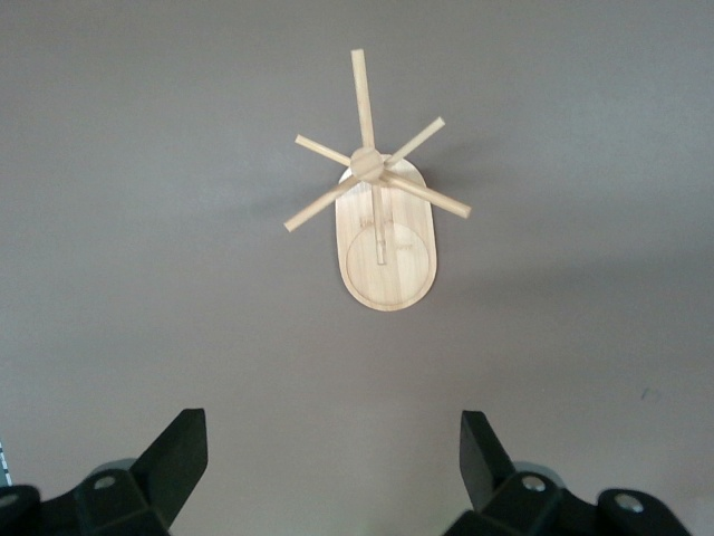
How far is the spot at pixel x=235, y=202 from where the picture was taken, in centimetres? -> 62.5 centimetres
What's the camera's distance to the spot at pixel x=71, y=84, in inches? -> 24.1 inches
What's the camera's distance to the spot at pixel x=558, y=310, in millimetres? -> 619 millimetres
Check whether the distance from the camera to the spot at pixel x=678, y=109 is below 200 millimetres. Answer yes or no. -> no
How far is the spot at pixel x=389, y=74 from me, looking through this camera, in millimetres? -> 579 millimetres
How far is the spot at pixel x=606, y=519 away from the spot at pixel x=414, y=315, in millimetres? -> 543 millimetres
